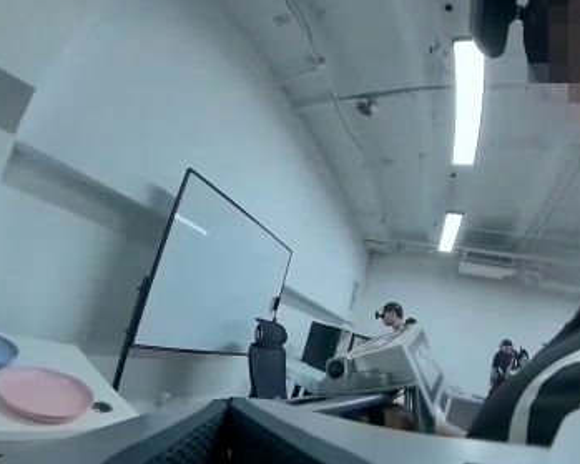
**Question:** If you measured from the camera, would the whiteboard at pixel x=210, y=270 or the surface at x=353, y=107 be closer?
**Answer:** whiteboard at pixel x=210, y=270

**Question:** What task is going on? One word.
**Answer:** Unclear

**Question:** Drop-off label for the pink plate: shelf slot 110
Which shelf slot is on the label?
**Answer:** The label says shelf slot 110.

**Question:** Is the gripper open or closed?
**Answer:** Can't tell from this view

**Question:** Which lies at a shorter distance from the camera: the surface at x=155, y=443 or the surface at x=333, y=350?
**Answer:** surface at x=155, y=443

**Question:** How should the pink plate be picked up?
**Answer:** Gently, by its rim

